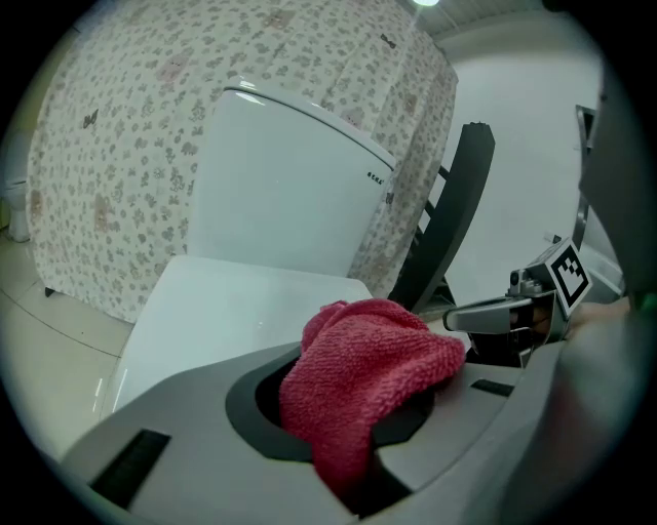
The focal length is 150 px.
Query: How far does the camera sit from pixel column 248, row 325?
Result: 6.0 inches.
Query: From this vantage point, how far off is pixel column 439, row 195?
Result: 27.6 inches.
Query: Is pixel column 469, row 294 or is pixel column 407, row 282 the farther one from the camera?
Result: Pixel column 469, row 294.
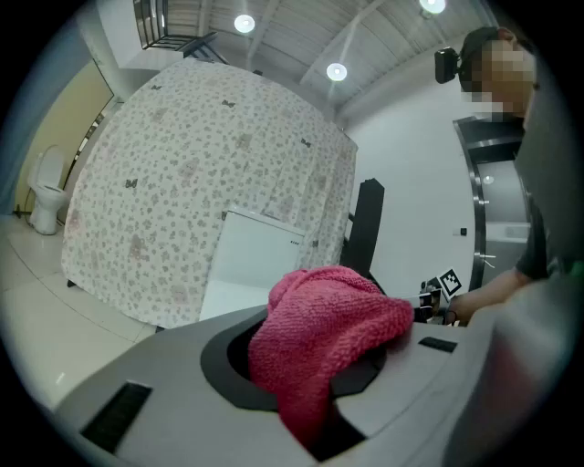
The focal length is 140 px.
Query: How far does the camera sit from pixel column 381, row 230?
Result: 81.6 inches.
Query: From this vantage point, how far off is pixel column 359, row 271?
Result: 34.6 inches.
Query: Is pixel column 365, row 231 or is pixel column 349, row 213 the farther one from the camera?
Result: Pixel column 349, row 213.
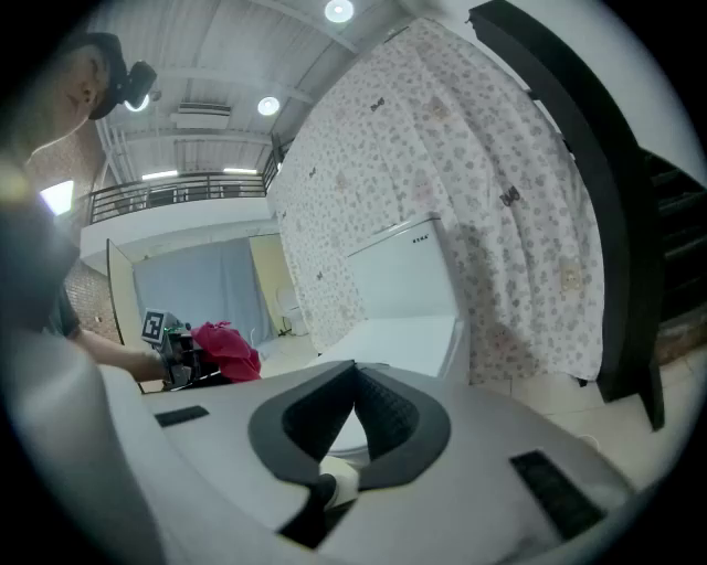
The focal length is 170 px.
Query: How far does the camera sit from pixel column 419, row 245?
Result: 17.7 inches.
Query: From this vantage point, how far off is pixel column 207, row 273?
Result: 80.3 inches.
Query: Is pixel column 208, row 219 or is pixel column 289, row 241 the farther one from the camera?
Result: Pixel column 208, row 219.
